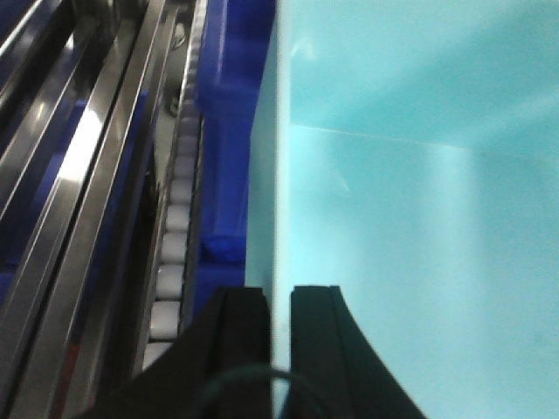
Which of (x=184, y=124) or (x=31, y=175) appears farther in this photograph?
(x=184, y=124)

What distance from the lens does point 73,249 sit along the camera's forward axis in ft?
1.201

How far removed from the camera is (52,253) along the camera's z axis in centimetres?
36.4

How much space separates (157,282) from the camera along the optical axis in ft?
1.270

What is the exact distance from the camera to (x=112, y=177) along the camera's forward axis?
0.434 metres

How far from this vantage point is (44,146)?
1.486 feet

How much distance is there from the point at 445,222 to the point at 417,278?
38 mm

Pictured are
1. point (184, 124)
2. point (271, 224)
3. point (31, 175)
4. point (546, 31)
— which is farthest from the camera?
point (184, 124)

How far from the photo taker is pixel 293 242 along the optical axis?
0.234 m

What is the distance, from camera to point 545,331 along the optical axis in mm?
228

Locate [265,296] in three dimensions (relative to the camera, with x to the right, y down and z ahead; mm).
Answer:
(0, 28, 110)

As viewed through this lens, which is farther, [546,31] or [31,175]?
[31,175]

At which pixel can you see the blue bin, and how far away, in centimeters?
(402,226), 23.2 centimeters

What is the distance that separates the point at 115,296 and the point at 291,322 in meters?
0.360

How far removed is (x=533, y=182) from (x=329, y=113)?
136 mm

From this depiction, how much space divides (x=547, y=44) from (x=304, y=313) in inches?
8.40

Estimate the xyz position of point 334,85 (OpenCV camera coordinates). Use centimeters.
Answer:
(3.7, -5.6, 23.7)

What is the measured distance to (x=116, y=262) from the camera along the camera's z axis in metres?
0.429
